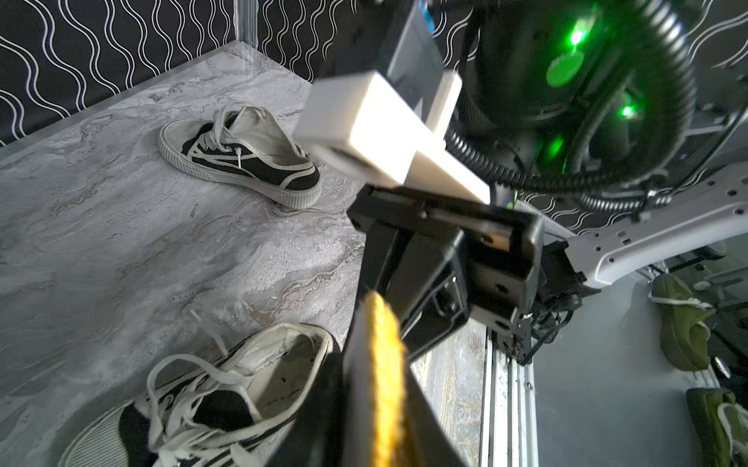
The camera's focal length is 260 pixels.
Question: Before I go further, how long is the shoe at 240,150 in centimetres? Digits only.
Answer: 22.6

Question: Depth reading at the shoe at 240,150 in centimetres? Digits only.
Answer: 34.1

